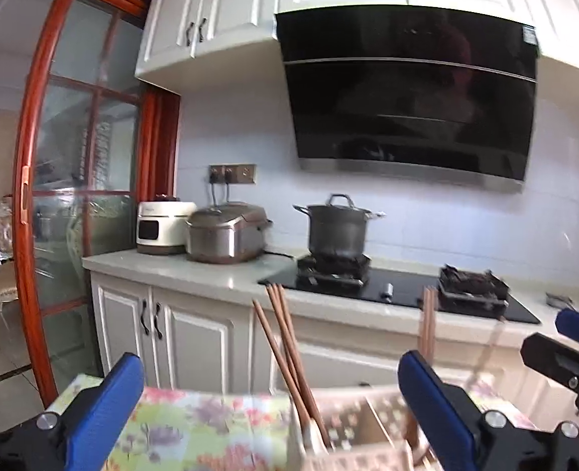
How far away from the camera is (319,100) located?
1046 millimetres

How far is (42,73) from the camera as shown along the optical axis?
0.817 meters

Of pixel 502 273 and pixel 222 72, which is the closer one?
pixel 502 273

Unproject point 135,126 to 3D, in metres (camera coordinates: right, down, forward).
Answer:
(-0.806, -0.600, 1.440)

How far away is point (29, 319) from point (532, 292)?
1973 millimetres

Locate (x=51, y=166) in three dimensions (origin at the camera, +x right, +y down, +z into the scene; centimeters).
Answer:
(-99.0, -32.7, 100.7)

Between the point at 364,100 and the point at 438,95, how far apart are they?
10.22 inches

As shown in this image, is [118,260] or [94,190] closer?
[118,260]

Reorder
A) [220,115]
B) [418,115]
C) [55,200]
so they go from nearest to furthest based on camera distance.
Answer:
[418,115], [55,200], [220,115]

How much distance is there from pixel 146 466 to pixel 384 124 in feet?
3.704

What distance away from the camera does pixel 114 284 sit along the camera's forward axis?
3.305ft

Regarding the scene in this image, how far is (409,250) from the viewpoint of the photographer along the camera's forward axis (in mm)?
1193

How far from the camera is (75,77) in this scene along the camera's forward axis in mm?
1022

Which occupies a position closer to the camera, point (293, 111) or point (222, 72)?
point (293, 111)

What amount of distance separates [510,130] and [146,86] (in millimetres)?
1689

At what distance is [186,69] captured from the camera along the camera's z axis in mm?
1194

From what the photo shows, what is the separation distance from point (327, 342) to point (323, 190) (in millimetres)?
730

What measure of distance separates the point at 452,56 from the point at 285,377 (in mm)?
1046

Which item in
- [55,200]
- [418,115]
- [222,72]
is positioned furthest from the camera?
[222,72]

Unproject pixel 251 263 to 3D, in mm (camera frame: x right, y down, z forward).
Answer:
(-139, 102, 1141)

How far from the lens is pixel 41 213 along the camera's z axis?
982 mm

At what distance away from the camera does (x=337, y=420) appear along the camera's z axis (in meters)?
0.256

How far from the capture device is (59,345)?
3.479 ft
